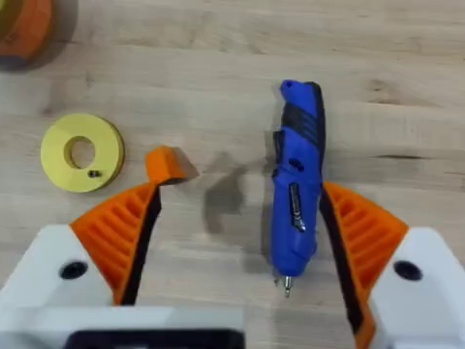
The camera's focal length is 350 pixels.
I'm curious how wide the yellow disc seen at (x=77, y=179) is. [cm] Number only.
9.3

